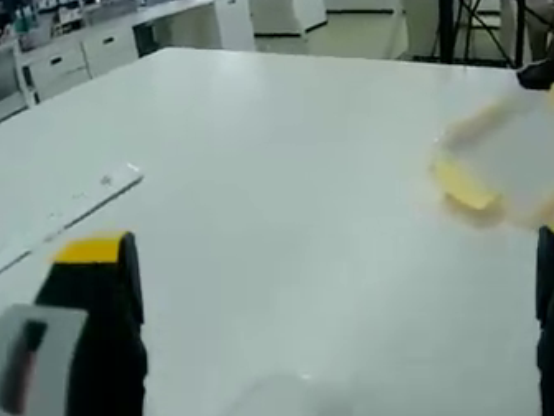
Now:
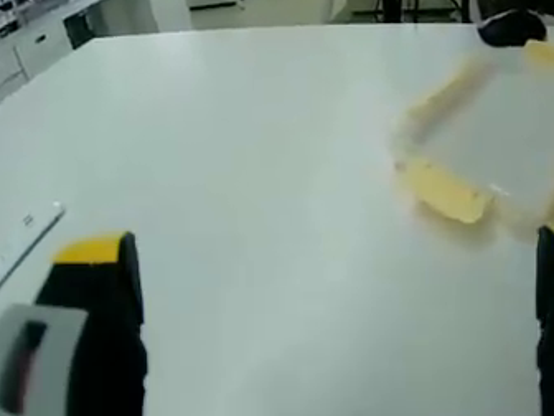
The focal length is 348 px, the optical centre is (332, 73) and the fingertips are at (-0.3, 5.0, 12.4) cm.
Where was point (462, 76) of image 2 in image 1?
[495, 109]
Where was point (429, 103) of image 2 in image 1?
[463, 125]
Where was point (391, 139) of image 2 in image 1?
[428, 157]
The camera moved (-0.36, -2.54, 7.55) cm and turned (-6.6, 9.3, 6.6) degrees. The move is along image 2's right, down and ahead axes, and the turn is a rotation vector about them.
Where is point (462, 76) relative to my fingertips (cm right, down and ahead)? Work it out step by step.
Same point in image 1: (495, 109)
Lens distortion: too large to triangulate
Estimated depth ~ 33.3 cm
Right of the camera ~ 13.1 cm
Down from the camera ~ 0.3 cm
From the fingertips = (right, down, depth) - fingertips = (13.1, 0.3, 33.3) - (-0.3, 5.0, 12.4) = (13.4, -4.7, 20.9) cm
Between the fingers? no
